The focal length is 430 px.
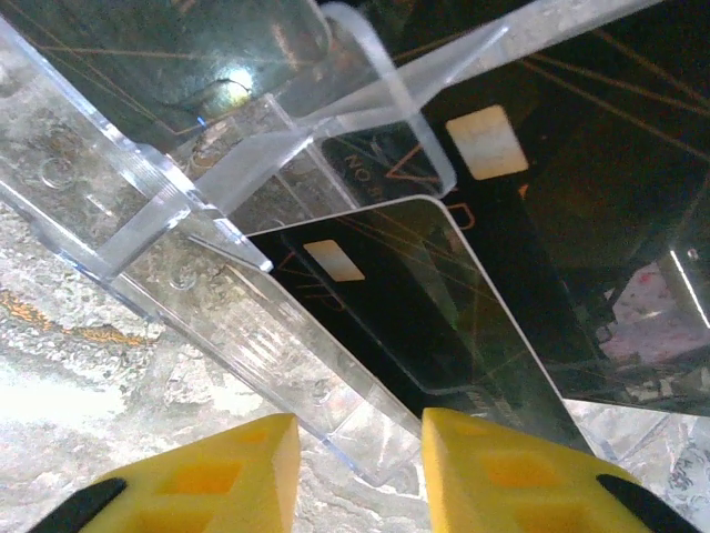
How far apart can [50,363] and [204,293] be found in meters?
0.041

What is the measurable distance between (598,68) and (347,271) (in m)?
0.051

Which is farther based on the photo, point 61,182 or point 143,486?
point 61,182

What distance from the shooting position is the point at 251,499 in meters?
0.060

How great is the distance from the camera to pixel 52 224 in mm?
100

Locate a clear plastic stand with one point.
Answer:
(222, 300)

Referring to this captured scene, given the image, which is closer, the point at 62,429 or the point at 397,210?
the point at 397,210

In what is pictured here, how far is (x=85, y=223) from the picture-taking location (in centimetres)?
10.3

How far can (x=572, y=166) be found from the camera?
0.198 ft

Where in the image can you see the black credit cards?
(422, 311)

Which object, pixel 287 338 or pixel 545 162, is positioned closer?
pixel 545 162

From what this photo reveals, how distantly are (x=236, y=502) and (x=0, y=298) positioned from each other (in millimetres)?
83

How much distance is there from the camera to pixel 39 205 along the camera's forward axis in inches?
3.86

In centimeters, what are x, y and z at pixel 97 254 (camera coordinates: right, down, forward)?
(-6.4, -0.3, 10.6)

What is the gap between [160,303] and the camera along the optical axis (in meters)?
0.117

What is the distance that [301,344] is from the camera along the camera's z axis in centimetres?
14.1

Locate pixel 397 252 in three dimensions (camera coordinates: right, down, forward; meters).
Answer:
(0.007, -0.002, 0.074)

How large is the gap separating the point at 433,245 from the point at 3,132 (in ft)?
0.307

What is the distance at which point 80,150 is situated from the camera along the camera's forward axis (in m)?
0.098
